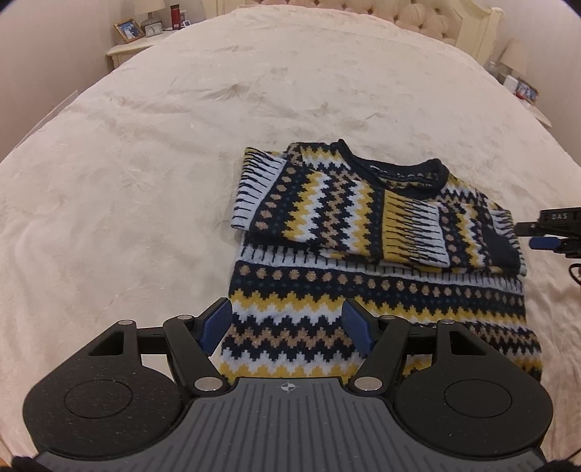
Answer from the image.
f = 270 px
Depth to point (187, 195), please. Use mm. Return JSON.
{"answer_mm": 309}

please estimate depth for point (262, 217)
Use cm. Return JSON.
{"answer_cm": 28.8}

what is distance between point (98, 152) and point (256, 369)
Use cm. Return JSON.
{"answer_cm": 39.5}

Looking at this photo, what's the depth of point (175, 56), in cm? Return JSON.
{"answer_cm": 55.3}

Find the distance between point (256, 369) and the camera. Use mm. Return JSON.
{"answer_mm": 218}

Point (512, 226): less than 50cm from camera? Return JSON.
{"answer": true}

